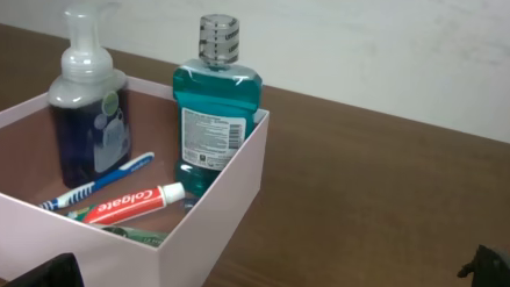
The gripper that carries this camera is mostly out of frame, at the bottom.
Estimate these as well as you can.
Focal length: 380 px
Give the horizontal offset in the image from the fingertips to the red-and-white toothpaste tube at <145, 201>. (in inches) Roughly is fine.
left by 4 inches
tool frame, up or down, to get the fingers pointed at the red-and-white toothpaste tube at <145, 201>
down
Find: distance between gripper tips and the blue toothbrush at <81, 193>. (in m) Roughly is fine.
0.31 metres
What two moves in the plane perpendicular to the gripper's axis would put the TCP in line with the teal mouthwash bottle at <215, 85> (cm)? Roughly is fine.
left by 4 centimetres, down by 2 centimetres
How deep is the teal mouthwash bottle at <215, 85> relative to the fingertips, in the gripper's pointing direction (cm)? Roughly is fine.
23 centimetres
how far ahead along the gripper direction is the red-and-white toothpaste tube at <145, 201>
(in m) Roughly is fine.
0.21 metres
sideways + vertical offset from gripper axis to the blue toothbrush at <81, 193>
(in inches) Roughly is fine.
left by 7 inches, down by 5 inches
